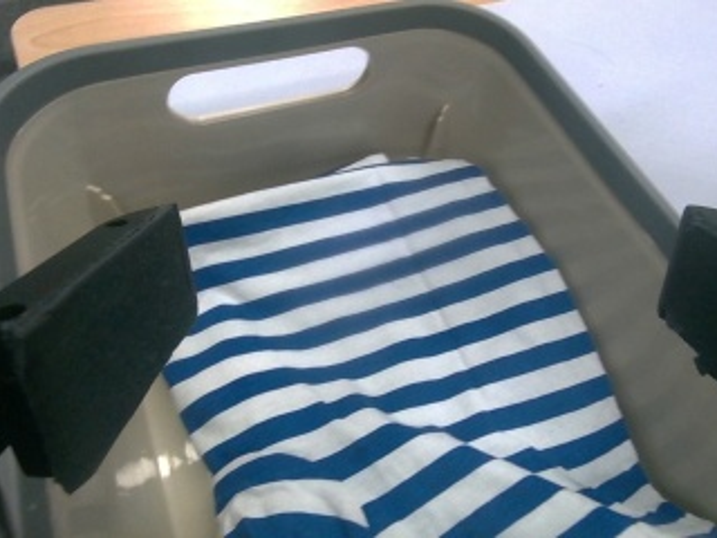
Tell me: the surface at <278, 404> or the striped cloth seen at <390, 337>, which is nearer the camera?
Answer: The nearer one is the surface at <278, 404>.
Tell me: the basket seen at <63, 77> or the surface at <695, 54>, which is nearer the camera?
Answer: The nearer one is the basket seen at <63, 77>.
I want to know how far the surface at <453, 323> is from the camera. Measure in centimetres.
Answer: Depth: 20.0 cm.
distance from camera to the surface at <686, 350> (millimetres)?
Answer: Close to 156 mm.
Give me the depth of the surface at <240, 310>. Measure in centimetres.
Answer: About 20.0 cm from the camera.
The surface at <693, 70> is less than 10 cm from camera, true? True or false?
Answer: False.
